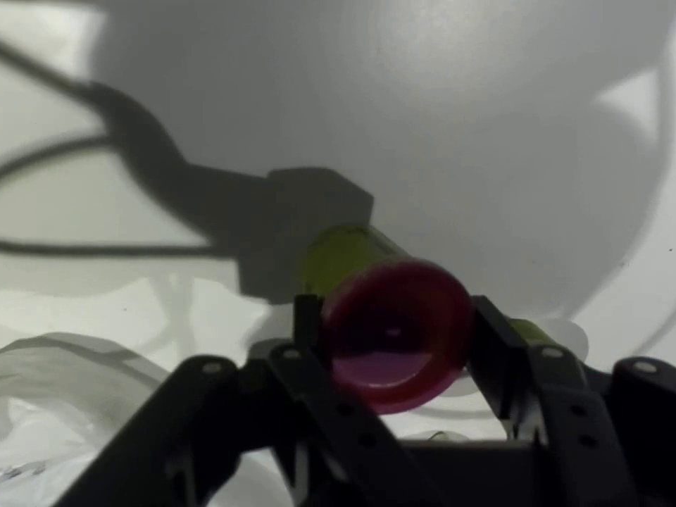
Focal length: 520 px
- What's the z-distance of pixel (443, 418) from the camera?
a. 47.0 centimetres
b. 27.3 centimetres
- b. 27.3 centimetres
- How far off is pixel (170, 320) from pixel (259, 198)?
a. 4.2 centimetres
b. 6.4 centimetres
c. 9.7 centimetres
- b. 6.4 centimetres
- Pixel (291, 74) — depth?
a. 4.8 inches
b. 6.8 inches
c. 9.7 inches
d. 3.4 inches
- b. 6.8 inches
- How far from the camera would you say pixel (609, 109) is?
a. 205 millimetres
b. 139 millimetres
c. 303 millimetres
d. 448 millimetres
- a. 205 millimetres
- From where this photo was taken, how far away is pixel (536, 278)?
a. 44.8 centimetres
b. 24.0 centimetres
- b. 24.0 centimetres
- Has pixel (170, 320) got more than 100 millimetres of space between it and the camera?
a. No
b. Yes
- b. Yes
